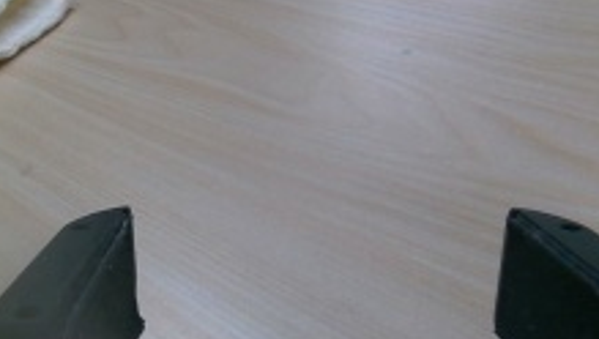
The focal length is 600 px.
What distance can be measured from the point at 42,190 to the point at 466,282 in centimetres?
15.7

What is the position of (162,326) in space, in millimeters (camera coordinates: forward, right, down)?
(169, -40, 46)

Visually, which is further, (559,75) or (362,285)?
(559,75)

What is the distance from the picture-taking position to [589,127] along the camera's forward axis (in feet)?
0.66

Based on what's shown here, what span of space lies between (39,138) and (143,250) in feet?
0.30

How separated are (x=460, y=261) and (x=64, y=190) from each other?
0.14m

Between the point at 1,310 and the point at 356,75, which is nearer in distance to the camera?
the point at 1,310

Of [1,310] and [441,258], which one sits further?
[441,258]

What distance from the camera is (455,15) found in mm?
262

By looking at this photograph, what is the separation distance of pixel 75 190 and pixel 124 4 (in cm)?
14.4

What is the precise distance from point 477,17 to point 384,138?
82 mm

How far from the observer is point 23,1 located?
31.9cm

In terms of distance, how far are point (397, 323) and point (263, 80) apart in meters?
0.13

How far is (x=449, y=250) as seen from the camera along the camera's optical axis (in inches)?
6.88

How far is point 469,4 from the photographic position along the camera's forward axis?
0.27 meters

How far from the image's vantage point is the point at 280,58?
0.26m

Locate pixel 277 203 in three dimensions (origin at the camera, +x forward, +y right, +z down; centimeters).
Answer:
(19.8, -0.8, 1.2)

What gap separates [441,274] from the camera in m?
0.17

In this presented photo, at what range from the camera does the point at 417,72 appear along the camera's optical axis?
9.39 inches

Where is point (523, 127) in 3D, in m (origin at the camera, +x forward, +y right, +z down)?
(0.207, 0.075, -0.014)

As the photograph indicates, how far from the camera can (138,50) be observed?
0.29 m

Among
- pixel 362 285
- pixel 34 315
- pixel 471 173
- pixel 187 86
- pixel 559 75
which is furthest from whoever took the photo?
pixel 187 86

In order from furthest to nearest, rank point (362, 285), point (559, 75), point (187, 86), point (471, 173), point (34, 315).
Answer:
point (187, 86)
point (559, 75)
point (471, 173)
point (362, 285)
point (34, 315)
